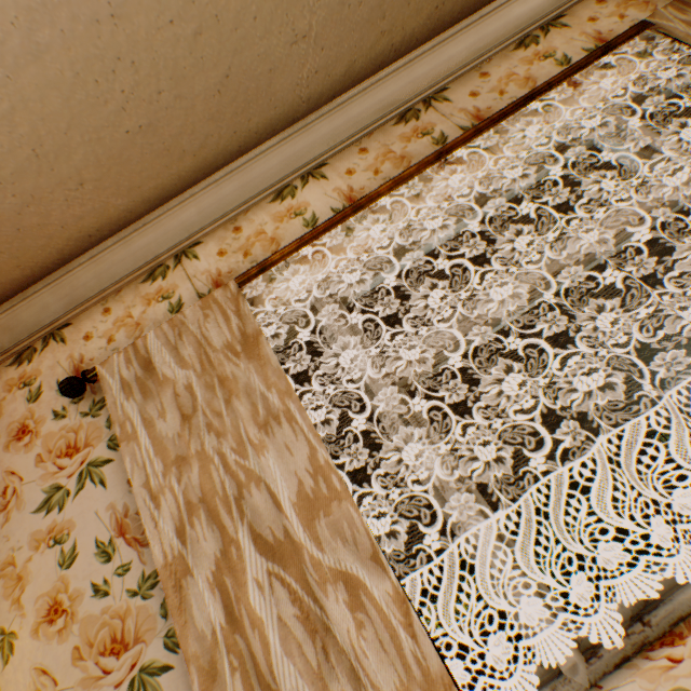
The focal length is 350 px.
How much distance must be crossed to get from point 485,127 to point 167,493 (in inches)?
83.8

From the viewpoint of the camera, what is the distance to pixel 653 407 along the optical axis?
2645 cm

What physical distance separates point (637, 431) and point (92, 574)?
1721cm

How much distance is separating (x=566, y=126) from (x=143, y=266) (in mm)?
2300

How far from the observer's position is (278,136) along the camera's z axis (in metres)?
1.88

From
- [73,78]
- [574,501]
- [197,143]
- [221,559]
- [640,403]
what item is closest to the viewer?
[221,559]

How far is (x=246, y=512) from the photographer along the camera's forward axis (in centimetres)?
124

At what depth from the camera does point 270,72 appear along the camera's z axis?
164 centimetres

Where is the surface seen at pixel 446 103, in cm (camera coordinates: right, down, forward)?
(56, -134, 191)

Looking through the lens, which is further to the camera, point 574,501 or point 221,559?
point 574,501

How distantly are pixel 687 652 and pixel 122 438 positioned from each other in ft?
6.57

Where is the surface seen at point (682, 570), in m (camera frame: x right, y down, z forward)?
(1.09, 0.73, 1.12)

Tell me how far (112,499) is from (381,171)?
1.99 m

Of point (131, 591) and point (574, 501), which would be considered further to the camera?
point (574, 501)

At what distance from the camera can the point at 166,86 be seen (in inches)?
58.2

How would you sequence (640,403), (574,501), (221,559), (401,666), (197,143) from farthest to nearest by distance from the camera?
(640,403) > (574,501) > (197,143) > (221,559) > (401,666)

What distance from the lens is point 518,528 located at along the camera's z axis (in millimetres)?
12875

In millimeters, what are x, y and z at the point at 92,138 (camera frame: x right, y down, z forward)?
(-1086, -887, 1481)

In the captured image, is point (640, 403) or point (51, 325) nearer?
point (51, 325)

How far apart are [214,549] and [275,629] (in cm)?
33

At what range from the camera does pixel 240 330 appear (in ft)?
4.91

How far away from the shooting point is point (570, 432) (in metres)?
40.0

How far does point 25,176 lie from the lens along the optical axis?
4.79 ft
